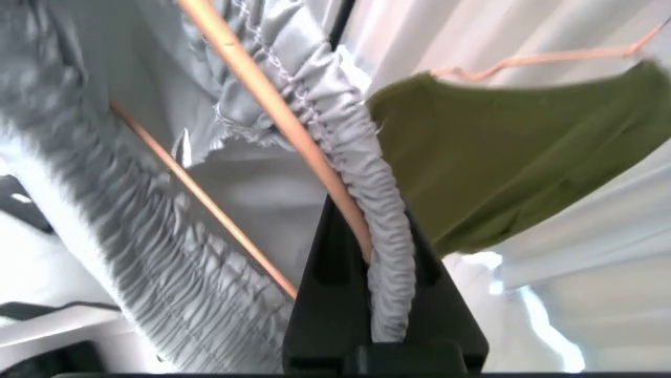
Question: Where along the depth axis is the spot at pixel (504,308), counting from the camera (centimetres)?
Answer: 136

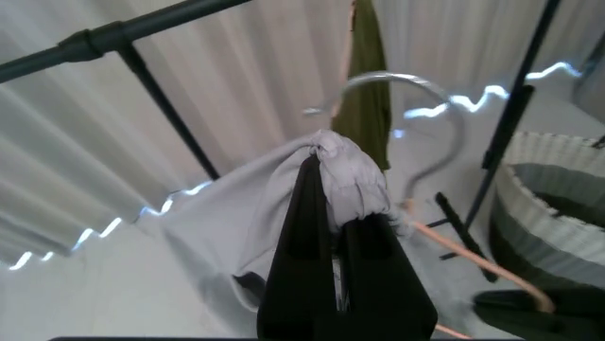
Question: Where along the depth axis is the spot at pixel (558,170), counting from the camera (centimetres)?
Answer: 103

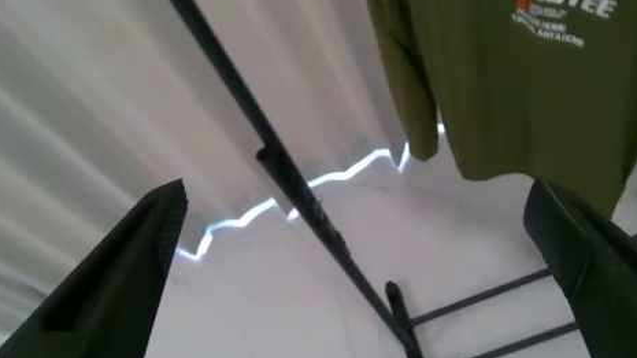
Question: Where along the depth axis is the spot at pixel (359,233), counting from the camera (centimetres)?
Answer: 138

